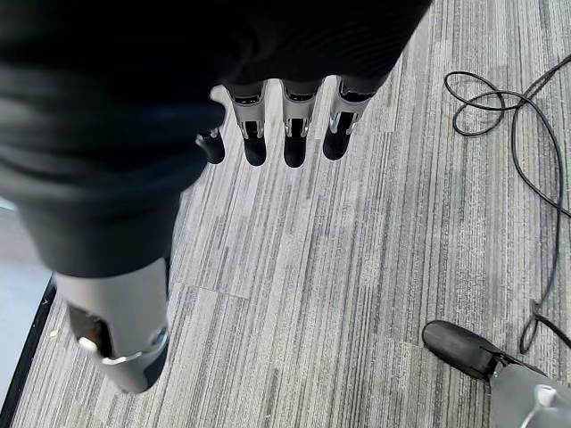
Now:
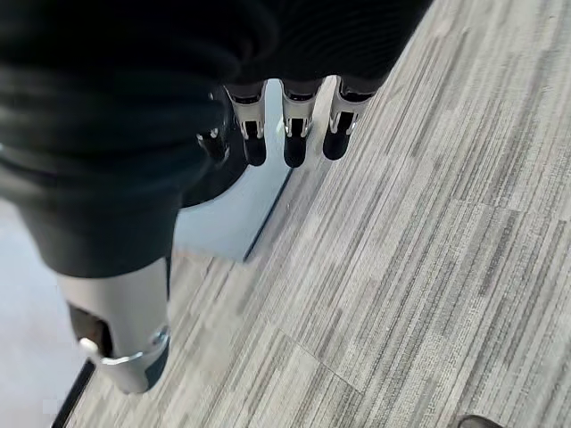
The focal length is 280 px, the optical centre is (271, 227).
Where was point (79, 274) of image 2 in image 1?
on the gripper
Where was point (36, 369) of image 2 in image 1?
out of view
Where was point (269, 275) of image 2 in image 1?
hidden
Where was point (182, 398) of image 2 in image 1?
[108, 383]
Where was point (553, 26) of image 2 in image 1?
hidden
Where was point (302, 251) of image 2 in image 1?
[192, 214]
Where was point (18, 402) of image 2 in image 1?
out of view
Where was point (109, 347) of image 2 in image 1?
on the gripper
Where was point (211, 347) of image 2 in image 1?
hidden
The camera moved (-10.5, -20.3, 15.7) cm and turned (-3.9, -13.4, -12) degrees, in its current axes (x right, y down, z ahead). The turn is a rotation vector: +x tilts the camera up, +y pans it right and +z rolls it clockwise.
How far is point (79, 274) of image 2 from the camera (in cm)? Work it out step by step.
Same point in image 1: it moves with the camera, so can't triangulate
Depth by eye ≈ 6.2 cm
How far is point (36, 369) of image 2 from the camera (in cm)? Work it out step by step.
Same point in image 1: out of view, so can't triangulate
Depth by eye ≈ 102.1 cm
